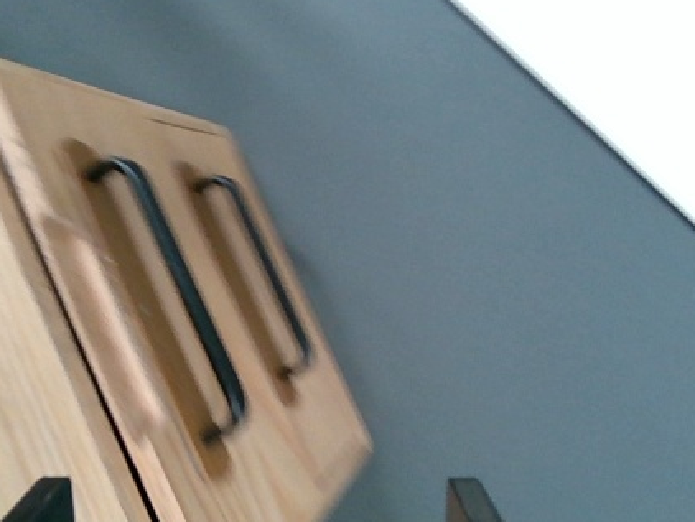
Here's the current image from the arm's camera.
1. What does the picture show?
A tilted view of a light wooden piece of furniture with two black bar handles, against a plain grey surface with a bright white area in the corner.
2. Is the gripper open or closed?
Open, with its tips apart
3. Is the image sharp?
No, the image is somewhat blurry and soft.
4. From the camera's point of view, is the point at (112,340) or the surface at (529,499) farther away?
the surface at (529,499)
